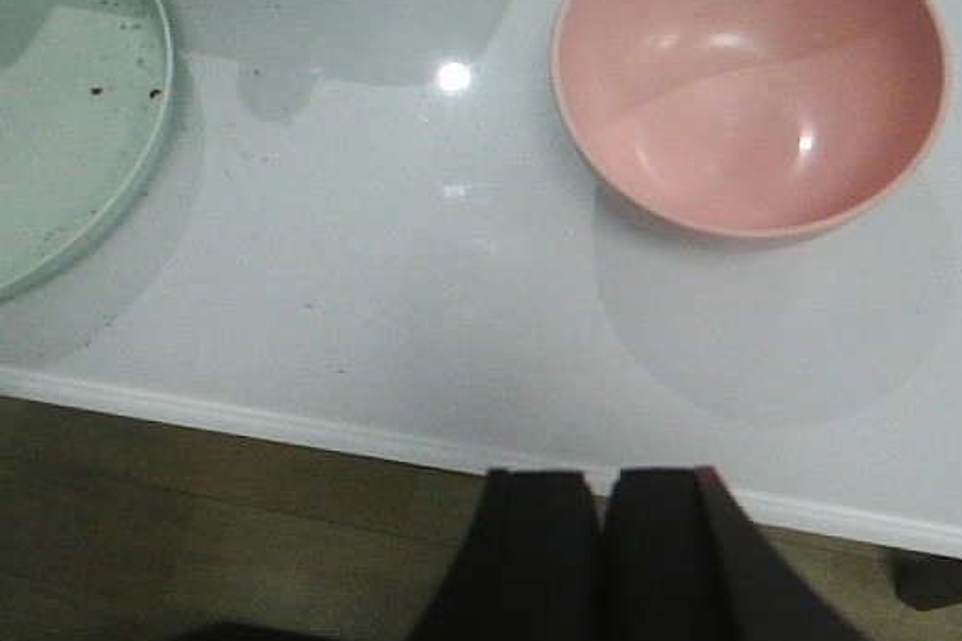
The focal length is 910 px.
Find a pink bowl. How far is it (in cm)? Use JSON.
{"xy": [748, 63], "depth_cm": 36.7}
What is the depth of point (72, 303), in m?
0.344
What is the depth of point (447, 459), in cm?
32.6
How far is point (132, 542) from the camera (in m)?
1.076
